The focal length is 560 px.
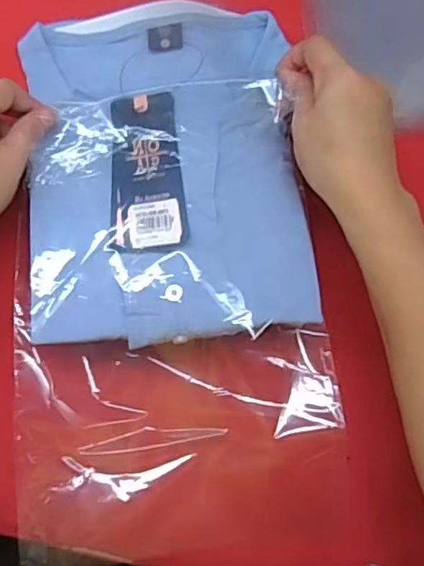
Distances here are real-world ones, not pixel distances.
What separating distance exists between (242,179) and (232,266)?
6.6 centimetres

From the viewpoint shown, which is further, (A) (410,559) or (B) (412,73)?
(B) (412,73)

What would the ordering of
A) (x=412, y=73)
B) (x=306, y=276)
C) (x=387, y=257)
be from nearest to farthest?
(x=387, y=257)
(x=306, y=276)
(x=412, y=73)

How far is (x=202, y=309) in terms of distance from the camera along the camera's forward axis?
37.5 centimetres

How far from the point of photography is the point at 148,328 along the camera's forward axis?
1.224ft

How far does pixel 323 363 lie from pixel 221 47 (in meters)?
0.24

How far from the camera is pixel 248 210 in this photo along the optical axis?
406 millimetres

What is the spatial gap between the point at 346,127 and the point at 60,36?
23.3cm

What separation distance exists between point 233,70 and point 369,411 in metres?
0.27

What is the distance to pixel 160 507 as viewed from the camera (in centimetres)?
38.4

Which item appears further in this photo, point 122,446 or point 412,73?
point 412,73

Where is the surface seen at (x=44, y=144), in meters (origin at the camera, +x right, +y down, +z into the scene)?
(-0.123, -0.099, 0.406)

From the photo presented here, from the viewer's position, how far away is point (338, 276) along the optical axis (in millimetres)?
440

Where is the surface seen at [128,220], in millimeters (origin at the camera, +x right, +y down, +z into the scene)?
(-59, -41, 385)

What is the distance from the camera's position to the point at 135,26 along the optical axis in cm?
43.4

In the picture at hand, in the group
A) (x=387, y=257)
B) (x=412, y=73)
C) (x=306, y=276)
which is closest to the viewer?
(x=387, y=257)

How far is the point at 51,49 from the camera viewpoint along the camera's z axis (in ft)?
1.44

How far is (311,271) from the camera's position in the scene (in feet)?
1.35

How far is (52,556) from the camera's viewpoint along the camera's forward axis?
1.171 feet

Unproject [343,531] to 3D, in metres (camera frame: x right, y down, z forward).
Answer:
(0.097, 0.190, 0.426)

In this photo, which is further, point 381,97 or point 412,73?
point 412,73

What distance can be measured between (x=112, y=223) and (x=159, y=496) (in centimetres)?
19.3

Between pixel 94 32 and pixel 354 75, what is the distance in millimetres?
201
